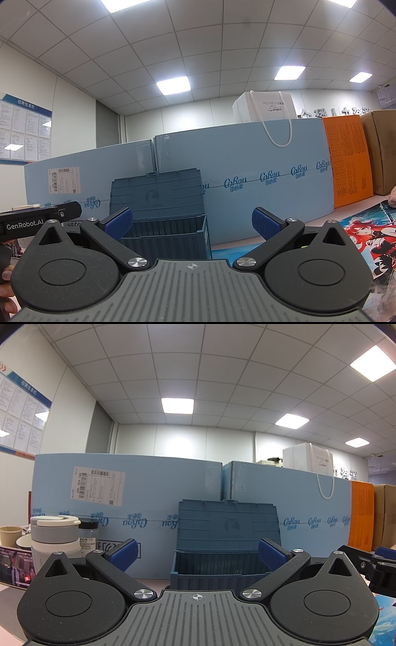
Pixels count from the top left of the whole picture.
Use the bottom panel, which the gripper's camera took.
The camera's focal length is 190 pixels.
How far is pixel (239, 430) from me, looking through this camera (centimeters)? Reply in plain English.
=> Approximately 413.6 cm.
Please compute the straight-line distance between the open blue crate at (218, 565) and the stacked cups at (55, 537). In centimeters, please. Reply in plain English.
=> About 26.3 cm, straight-line.
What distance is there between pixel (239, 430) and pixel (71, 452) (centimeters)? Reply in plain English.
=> Somewhere around 355.2 cm.
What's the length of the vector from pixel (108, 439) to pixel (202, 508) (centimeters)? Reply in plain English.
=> The distance is about 402.5 cm.
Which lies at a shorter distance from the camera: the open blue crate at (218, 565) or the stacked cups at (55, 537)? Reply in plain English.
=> The closer one is the stacked cups.
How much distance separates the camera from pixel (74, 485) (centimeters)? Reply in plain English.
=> Roughly 34.0 cm from the viewpoint.
